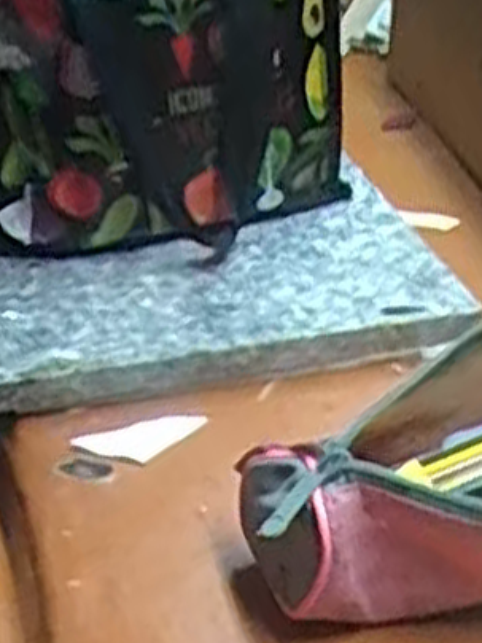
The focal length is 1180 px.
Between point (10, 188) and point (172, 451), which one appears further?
point (10, 188)

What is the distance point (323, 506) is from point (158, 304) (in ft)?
0.727

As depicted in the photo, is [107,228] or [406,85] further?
[406,85]

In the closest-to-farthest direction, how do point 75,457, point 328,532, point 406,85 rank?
1. point 328,532
2. point 75,457
3. point 406,85

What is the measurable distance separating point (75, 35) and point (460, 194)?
290mm

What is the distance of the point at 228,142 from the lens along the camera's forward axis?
642 millimetres

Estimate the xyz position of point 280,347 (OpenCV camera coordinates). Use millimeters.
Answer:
(20, 13, 591)

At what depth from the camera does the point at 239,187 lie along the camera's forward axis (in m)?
0.658

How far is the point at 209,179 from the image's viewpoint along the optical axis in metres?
0.648

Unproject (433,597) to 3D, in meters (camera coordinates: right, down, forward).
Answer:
(0.073, 0.105, 0.442)

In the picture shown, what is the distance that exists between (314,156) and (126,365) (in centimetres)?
19.1

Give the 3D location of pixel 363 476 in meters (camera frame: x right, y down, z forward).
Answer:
(0.045, 0.056, 0.429)

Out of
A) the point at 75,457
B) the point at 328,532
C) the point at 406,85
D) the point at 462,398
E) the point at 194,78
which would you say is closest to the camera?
the point at 328,532

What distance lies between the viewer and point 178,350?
22.93 inches

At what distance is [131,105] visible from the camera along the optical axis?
0.619 meters

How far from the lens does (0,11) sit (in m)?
0.590

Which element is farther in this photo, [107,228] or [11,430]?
[107,228]

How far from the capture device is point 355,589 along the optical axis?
0.434 m

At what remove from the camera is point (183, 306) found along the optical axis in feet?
2.010

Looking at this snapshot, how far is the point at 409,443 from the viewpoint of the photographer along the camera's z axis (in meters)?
0.491

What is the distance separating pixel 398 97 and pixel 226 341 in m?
0.366

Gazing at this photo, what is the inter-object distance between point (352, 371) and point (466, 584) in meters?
0.173

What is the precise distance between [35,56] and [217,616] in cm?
29.5
